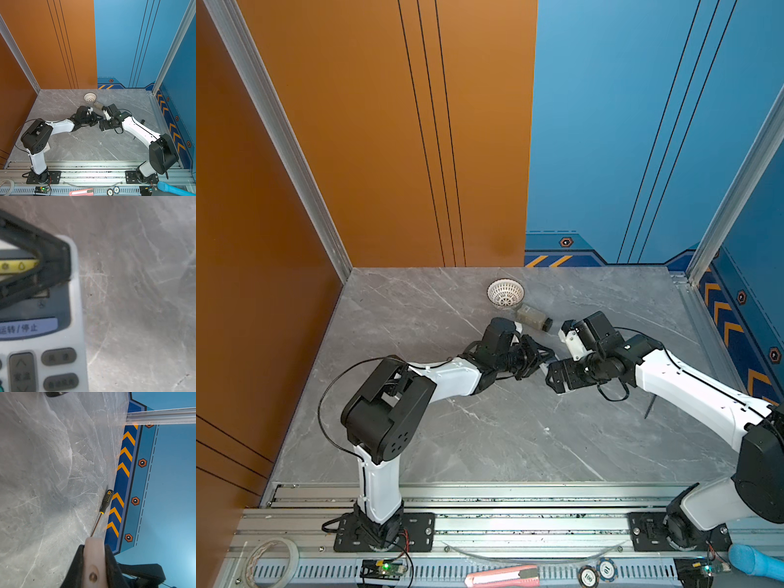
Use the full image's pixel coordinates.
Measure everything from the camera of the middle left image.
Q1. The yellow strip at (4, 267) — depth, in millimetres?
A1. around 83 millimetres

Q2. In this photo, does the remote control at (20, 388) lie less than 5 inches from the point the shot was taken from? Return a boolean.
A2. true

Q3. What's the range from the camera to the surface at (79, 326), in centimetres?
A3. around 9.5 centimetres

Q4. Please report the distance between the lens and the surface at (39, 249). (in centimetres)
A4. around 8.8 centimetres

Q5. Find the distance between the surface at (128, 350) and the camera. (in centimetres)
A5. around 19.8 centimetres

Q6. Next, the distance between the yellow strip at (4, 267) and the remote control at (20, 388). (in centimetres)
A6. around 4.9 centimetres

